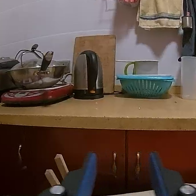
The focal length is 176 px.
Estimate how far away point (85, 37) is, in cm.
98.0
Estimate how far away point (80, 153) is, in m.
0.55
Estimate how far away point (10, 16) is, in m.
0.98
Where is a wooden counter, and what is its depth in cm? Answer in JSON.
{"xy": [106, 116], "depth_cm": 50.3}
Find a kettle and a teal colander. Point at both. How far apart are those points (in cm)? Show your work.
Kettle: pixel (88, 75), depth ≈ 76.6 cm
Teal colander: pixel (145, 85), depth ≈ 77.6 cm
Difference in the image plane ≈ 25.8 cm
Depth difference = 77.6 - 76.6 = 1.0 cm
Straight-line distance = √(difference in the image plane² + depth difference²) = √(25.8² + 1.0²) = 25.8 cm
